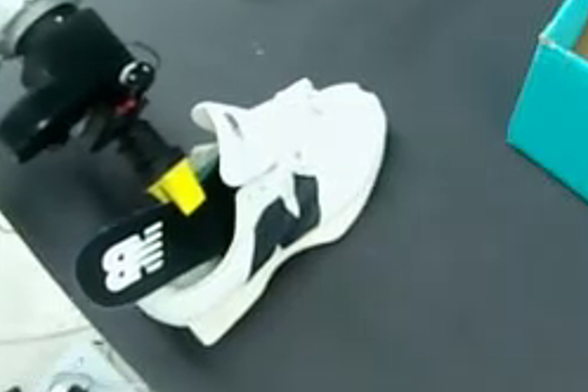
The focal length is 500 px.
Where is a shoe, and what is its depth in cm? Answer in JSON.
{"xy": [298, 157], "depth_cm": 41.1}
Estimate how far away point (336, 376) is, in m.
0.427
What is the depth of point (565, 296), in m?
0.403
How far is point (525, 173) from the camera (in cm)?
44.8
